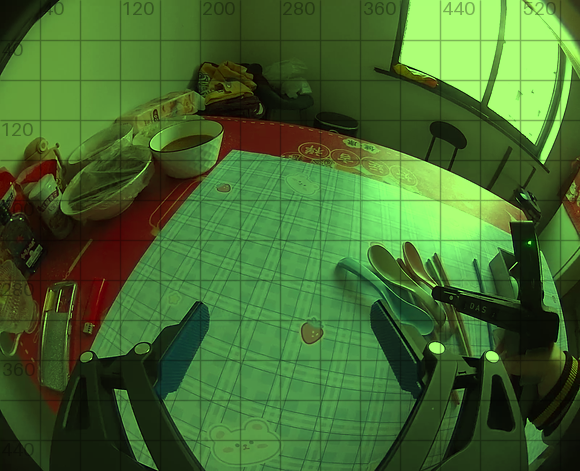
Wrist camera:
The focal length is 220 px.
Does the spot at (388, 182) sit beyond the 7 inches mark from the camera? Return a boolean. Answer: true
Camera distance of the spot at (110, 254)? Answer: about 10.1 inches
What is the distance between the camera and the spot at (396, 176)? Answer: about 17.5 inches
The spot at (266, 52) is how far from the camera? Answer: about 36.0 inches
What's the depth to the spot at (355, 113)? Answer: about 42.3 inches
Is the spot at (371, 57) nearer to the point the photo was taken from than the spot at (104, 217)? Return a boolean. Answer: false
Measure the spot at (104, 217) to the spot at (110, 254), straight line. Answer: about 2.9 inches
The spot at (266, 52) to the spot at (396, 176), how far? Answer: about 42.9 inches
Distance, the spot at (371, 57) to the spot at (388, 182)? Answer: about 37.6 inches
